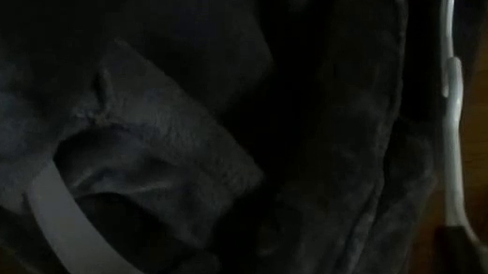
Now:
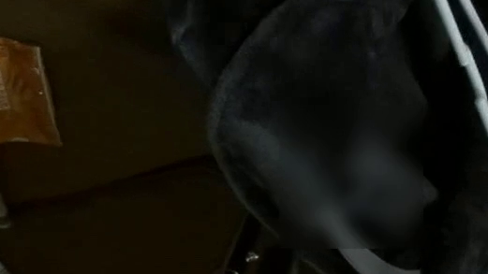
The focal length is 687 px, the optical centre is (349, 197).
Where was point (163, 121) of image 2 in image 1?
out of view
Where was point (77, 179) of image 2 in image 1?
out of view
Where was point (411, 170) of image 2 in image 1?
[220, 135]
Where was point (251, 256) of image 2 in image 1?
out of view
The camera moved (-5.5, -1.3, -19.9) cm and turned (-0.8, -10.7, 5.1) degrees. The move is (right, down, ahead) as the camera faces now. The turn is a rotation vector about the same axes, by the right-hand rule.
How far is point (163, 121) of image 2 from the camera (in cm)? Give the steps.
In image 1: out of view, so can't triangulate
Depth ≈ 82.7 cm
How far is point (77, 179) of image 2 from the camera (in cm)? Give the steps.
In image 1: out of view, so can't triangulate
Depth ≈ 90.8 cm
